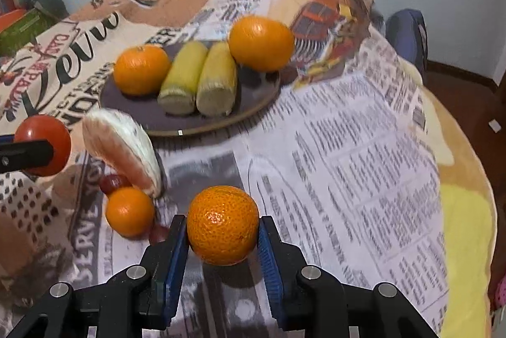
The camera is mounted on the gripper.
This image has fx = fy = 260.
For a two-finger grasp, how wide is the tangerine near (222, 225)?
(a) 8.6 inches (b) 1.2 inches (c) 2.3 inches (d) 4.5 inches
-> b
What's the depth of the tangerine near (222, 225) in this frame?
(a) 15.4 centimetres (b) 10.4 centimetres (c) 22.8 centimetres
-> b
